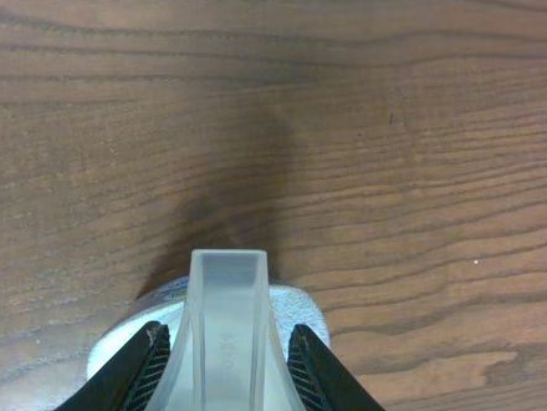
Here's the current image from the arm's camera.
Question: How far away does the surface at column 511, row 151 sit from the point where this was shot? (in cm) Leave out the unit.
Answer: 26.4

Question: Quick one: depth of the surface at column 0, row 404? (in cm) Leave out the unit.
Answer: 19.9

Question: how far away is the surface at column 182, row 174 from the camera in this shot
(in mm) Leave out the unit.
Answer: 227

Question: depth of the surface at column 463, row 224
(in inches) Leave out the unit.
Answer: 10.0

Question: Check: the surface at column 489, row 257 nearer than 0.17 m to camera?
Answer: Nope.

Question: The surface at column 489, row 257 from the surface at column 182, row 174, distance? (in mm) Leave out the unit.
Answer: 188

